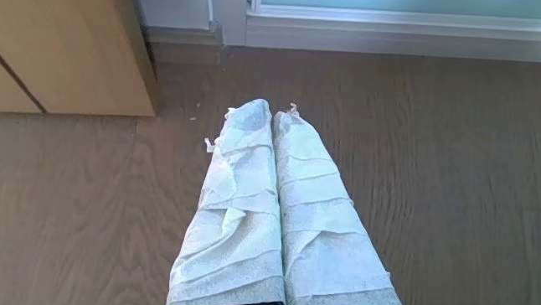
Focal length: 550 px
Q1. What distance is pixel 136,292 from the camera at? No need to be exact.
A1. about 27 in

Q2. What distance is pixel 528,131 from the camera at? No need to be exact.
A2. about 32 in

Q3. What distance is pixel 471,205 from the camera at? No need to be exact.
A3. about 31 in

